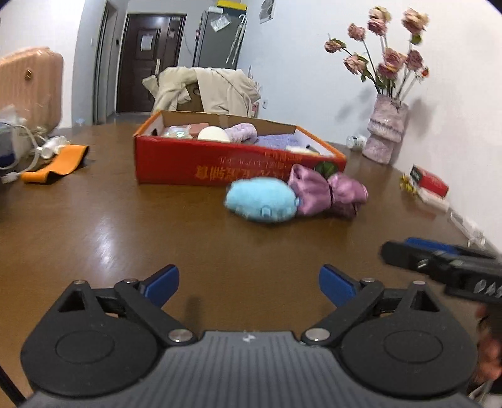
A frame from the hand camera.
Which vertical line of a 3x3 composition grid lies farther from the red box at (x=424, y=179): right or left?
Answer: Left
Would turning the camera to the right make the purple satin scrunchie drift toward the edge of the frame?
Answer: No
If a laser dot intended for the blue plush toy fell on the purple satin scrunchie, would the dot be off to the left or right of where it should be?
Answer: Right
